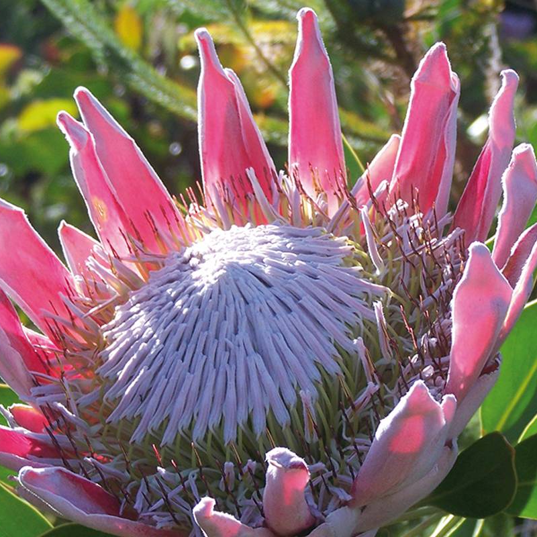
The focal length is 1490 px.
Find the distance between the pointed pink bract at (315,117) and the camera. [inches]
The depth is 19.0 inches.
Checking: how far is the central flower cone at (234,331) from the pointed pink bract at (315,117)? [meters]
The distance is about 0.078 meters.
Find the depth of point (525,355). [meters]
The depth is 0.487 meters.
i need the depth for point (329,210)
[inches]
That's 19.4 inches.
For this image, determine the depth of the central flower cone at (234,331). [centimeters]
It's 45.4 centimeters away.
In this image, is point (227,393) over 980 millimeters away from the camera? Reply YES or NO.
NO
